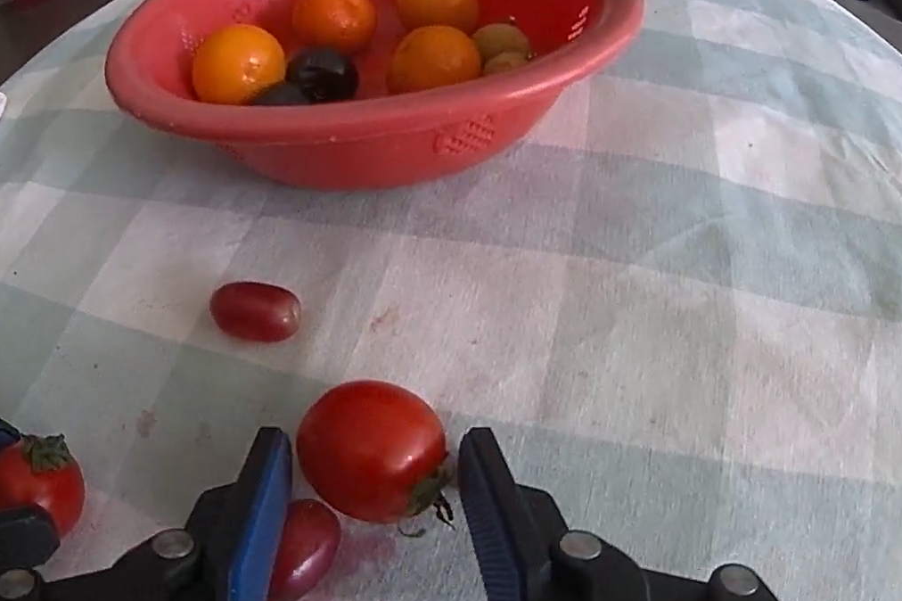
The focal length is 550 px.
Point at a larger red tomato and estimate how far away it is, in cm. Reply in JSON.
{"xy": [371, 448], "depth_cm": 11.2}
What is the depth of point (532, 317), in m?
0.15
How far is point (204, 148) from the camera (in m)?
0.22
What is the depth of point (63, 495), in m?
0.12
